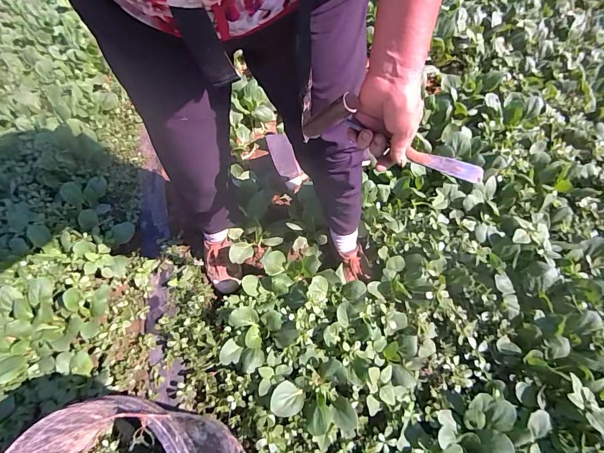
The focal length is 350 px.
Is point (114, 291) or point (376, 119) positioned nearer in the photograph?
point (376, 119)

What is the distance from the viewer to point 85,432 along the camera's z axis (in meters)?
0.65

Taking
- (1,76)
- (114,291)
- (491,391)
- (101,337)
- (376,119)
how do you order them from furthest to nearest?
(1,76)
(114,291)
(101,337)
(491,391)
(376,119)

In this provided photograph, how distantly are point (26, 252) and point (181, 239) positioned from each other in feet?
1.38

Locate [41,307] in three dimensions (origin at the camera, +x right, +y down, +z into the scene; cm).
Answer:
(-68.3, 21.3, 91.5)

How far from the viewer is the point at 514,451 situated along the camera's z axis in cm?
67.8

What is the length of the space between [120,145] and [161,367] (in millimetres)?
784

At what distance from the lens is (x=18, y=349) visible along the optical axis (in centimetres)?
87.9

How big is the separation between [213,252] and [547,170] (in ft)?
3.15

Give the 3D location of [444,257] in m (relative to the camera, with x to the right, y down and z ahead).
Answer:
(0.364, 0.080, 0.890)

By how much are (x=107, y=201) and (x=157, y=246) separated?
0.23 meters

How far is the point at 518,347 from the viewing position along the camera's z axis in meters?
0.79

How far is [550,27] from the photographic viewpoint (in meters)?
1.23

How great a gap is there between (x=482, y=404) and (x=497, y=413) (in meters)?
0.03

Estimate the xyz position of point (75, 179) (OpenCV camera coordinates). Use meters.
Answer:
(-0.730, -0.151, 1.122)

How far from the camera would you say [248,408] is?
821mm

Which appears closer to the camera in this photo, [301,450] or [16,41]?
[301,450]

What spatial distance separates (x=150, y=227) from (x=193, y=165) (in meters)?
0.61

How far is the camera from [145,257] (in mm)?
1065

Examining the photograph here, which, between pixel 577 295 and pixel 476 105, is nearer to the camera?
pixel 577 295

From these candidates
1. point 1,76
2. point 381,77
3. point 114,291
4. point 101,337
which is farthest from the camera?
point 1,76

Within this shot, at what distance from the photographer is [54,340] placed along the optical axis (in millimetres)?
900

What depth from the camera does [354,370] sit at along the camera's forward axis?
75.7 centimetres
